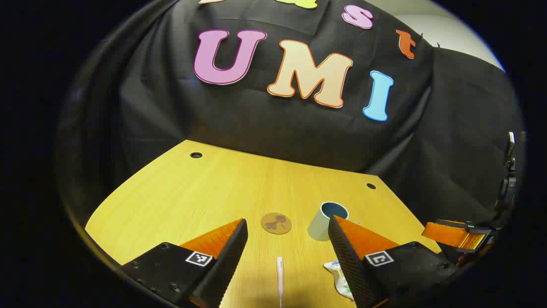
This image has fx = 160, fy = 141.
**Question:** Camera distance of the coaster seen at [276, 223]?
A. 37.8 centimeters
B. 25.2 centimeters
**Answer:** A

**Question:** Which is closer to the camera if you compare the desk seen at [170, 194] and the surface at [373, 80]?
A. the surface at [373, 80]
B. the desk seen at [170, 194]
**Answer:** B

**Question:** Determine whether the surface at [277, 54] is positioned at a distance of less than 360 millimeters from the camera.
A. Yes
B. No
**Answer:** B

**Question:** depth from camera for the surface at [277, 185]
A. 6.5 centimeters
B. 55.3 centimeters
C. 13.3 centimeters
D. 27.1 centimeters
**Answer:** B

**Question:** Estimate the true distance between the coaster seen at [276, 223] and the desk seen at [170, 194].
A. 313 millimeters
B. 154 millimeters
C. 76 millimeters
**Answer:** A

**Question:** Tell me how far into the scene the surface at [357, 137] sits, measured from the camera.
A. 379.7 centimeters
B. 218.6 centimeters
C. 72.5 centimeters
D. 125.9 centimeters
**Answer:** C

